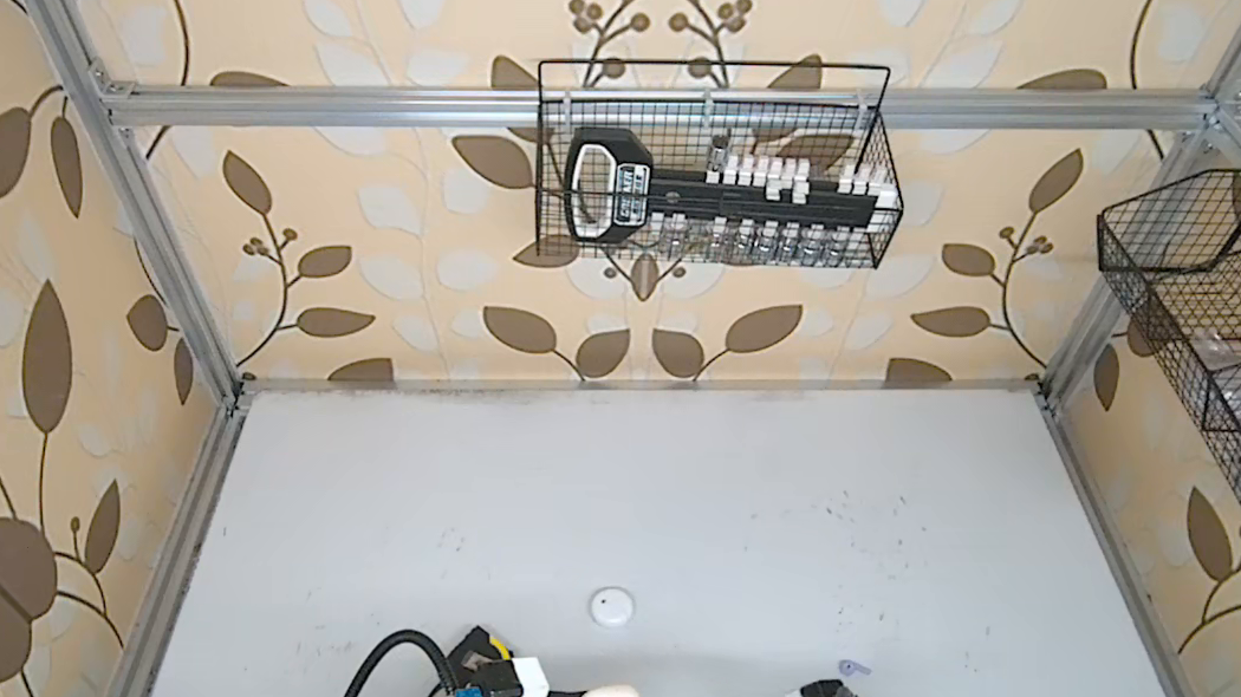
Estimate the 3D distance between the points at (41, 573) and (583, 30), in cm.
78.0
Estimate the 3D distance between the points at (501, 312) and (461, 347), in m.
0.09
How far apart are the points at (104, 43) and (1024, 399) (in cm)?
120.5
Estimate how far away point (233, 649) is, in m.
0.98
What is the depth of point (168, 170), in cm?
101.3
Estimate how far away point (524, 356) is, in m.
1.23
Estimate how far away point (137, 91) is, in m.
0.93
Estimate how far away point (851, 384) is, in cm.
124.9
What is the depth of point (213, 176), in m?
1.02
